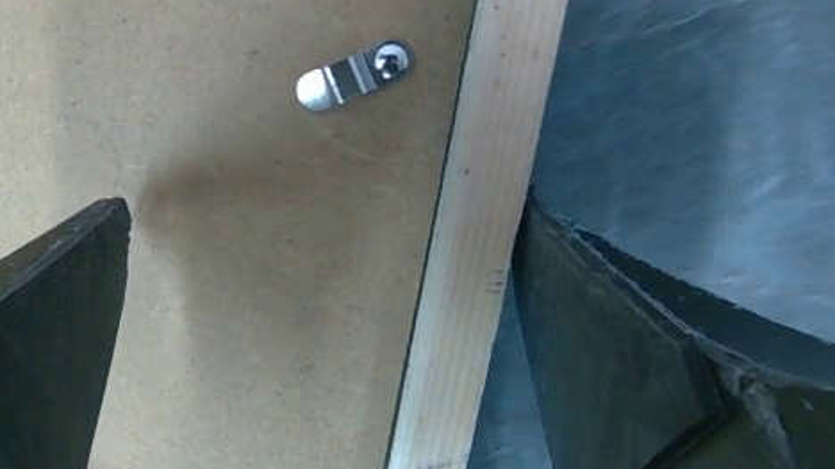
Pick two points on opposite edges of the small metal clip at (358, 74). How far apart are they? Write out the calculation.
Real size ≈ 2.4 cm
Endpoints: (298, 99), (410, 54)
Size in the image = √((410 - 298)² + (99 - 54)²) = 121 px
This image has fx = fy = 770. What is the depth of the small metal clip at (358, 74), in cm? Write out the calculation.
Depth = focal length × real size / size in the image = 770 × 2.4 / 121 = 15.3 cm
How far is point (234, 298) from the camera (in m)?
0.167
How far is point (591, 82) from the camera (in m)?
0.146
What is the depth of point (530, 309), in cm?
13.3
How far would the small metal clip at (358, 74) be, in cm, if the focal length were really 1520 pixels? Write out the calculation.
Depth = focal length × real size / size in the image = 1520 × 2.4 / 121 = 30.1 cm
